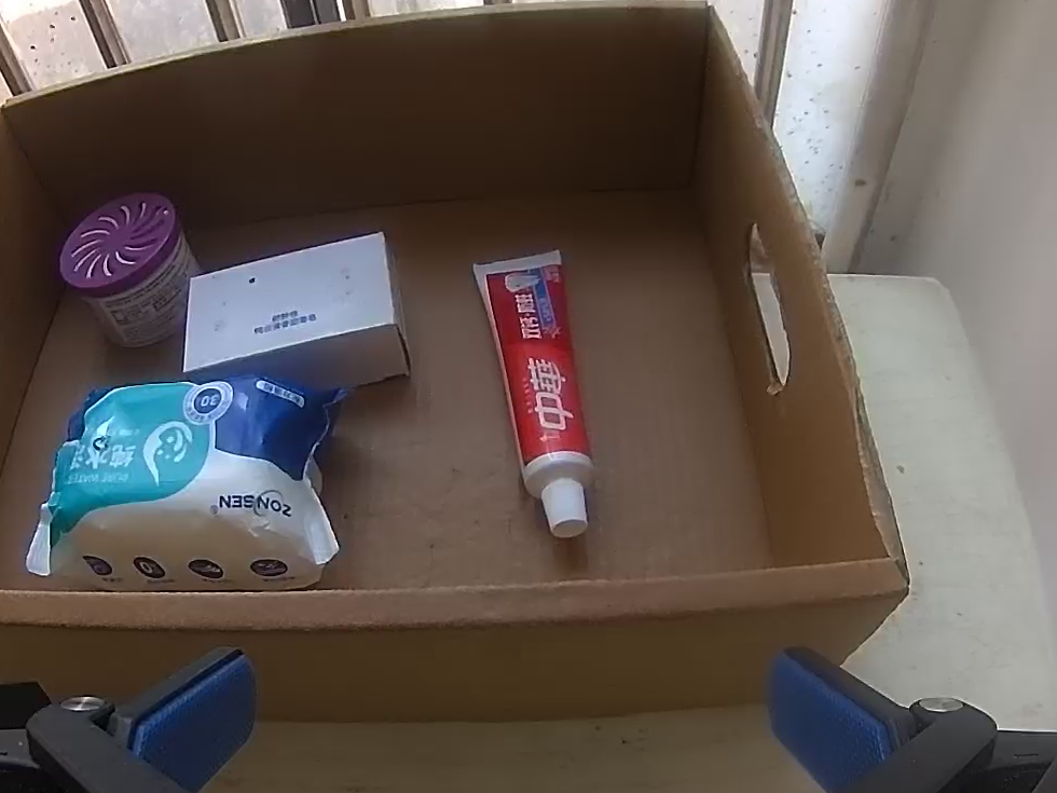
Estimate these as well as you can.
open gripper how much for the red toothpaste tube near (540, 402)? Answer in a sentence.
The red toothpaste tube near (540, 402) has a width of 3 centimeters.
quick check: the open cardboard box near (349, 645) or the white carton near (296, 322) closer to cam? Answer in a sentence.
Of the open cardboard box near (349, 645) and the white carton near (296, 322), nearest the camera position is the open cardboard box.
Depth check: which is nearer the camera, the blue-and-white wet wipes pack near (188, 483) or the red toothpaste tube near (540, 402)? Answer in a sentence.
Checking the blue-and-white wet wipes pack near (188, 483) against the red toothpaste tube near (540, 402), the one with less depth is the blue-and-white wet wipes pack.
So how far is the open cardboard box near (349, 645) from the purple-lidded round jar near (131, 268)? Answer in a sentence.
The 3D distance between the open cardboard box near (349, 645) and the purple-lidded round jar near (131, 268) comes to 24 centimeters.
